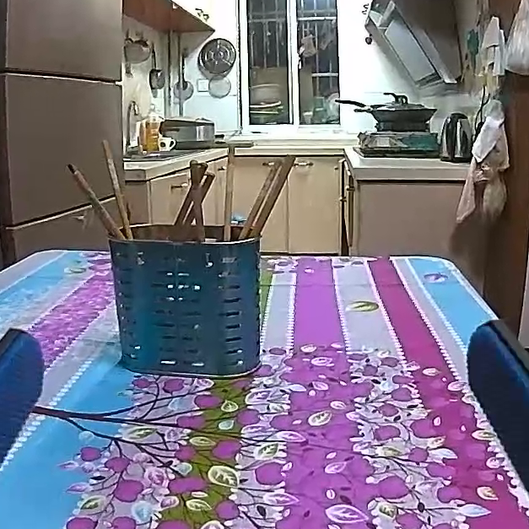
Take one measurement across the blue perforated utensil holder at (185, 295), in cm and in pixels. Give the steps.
Actual span ≈ 14.1 cm
Edge pixels: (116, 302), (258, 302)
Span in pixels = 258 - 116 = 142 px
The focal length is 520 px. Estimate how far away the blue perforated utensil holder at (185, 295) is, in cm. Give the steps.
Distance = focal length × actual span / span in pixels = 520 × 14.1 / 142 = 51.6 cm
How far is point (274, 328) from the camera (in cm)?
61.1
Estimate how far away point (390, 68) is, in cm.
356.0
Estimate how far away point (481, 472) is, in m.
0.316
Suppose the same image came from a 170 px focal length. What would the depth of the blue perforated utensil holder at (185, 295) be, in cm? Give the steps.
Distance = focal length × actual span / span in pixels = 170 × 14.1 / 142 = 16.9 cm
